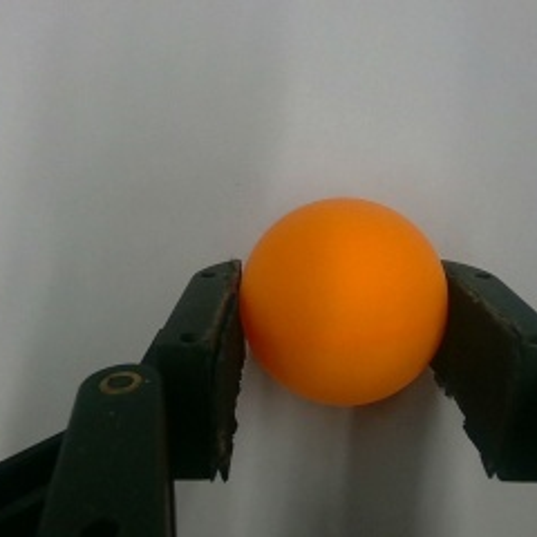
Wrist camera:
(1) From this photo, how wide is the orange ball (inches)?
Solution: roughly 1.3in
